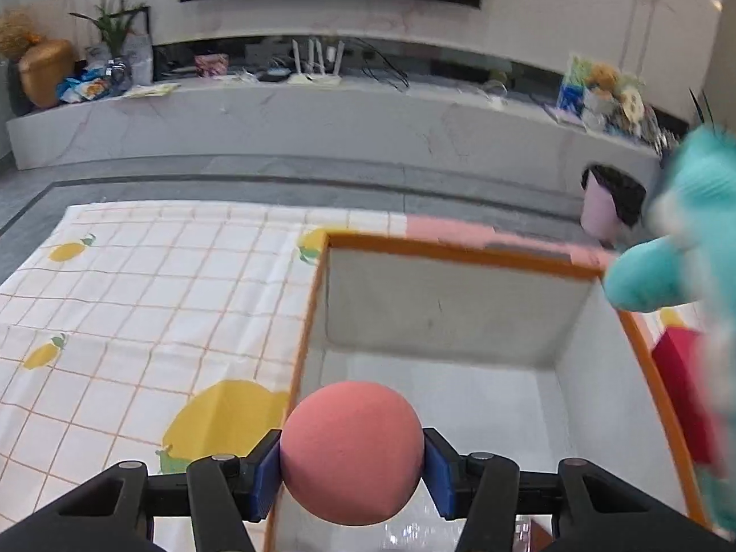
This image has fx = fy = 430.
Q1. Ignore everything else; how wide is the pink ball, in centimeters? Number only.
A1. 4.4

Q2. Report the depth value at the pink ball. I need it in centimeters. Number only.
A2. 12.3

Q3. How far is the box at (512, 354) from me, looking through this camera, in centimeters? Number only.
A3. 34.4

